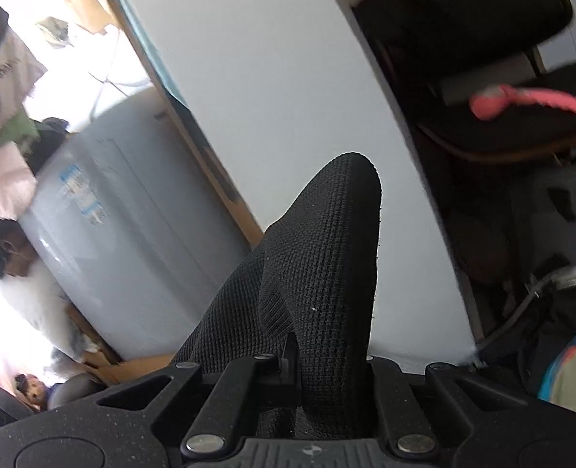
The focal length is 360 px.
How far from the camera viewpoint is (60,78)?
3.000 feet

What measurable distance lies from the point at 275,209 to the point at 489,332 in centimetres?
46.7

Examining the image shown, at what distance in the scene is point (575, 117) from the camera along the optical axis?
16.27 inches

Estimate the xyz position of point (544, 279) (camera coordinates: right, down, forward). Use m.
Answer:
(0.489, 0.081, 0.558)

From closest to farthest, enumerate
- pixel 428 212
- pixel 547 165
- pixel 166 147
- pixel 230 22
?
pixel 230 22, pixel 428 212, pixel 547 165, pixel 166 147

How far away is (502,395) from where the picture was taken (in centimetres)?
6.6

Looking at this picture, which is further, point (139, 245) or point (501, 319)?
point (139, 245)

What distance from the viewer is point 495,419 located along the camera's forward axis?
2.18 inches

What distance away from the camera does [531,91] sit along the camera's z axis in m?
0.464

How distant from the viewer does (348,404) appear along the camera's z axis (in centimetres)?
7.9

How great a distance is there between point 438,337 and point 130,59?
1081 mm

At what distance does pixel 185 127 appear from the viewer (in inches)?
32.34

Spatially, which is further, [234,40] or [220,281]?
[220,281]

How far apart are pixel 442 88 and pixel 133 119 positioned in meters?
0.791

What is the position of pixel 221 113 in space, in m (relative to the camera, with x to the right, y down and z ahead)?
(-0.090, -0.160, 0.455)

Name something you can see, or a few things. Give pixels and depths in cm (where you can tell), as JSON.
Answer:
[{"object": "black chair", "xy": [535, 116], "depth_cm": 46.0}, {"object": "black knit garment", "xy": [322, 255]}, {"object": "grey case", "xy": [124, 241], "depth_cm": 75.0}, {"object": "white curved wall", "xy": [279, 72], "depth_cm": 40.9}]

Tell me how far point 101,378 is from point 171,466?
124.0 cm

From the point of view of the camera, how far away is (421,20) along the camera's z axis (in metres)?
0.718
